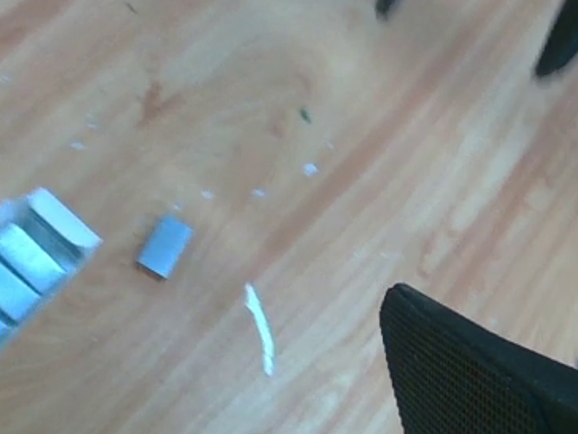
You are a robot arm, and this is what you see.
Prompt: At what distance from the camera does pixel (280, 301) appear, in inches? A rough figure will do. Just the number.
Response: 11

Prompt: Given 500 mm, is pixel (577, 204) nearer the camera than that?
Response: yes

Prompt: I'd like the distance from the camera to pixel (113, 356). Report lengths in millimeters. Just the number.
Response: 239

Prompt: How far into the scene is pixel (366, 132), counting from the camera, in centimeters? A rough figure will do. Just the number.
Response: 31

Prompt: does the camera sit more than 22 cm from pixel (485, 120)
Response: yes

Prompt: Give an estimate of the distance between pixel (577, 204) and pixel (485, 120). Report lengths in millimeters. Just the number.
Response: 56

